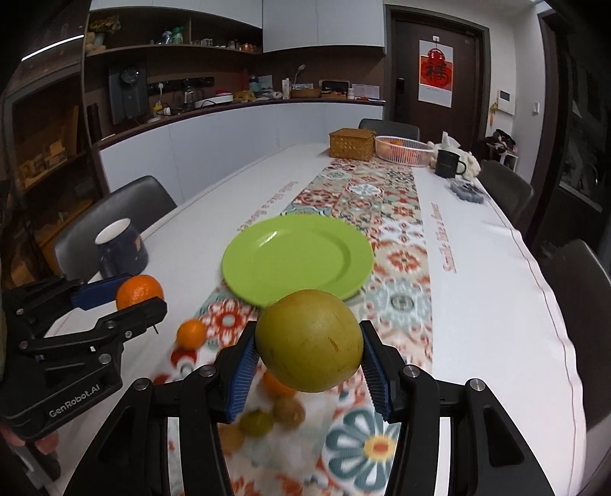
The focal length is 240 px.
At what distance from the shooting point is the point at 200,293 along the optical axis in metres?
0.304

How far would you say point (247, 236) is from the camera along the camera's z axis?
37.7 cm

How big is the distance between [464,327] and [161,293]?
12.80 inches

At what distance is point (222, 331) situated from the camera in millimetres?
256

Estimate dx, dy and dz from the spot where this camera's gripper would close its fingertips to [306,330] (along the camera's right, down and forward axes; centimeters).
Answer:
(-0.2, -1.0, -4.1)

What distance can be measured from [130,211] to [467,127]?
2.555 meters

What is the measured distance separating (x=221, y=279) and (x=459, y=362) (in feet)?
1.090

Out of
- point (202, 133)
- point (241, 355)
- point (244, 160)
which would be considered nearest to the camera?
point (241, 355)

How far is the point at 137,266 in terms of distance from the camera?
325 mm

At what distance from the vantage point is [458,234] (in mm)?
415

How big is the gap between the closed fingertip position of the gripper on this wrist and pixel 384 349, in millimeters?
50

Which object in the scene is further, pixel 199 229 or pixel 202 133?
pixel 202 133

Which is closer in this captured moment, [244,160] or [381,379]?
[381,379]

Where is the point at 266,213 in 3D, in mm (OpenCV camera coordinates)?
(-88, -104, 480)

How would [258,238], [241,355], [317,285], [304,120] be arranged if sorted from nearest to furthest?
[241,355], [317,285], [258,238], [304,120]

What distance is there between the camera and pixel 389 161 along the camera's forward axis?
816mm

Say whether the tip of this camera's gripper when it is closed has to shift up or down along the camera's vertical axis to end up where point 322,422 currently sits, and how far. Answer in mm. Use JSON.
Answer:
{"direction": "down", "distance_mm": 107}

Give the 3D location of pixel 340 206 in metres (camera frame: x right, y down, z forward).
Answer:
(0.066, -0.120, 0.493)

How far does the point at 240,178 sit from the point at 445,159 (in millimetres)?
700

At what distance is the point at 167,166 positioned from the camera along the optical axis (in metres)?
0.929

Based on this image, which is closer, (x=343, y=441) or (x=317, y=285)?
(x=343, y=441)

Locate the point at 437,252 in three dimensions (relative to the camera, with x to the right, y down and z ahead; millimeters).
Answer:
(223, -18, 367)

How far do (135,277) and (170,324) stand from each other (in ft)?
0.506

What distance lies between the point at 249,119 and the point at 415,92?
1530 millimetres

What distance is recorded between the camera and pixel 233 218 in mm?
467

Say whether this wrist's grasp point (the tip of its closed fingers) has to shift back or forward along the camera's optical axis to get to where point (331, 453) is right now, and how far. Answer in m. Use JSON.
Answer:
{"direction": "forward", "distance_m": 0.023}

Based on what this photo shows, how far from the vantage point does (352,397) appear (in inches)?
7.65
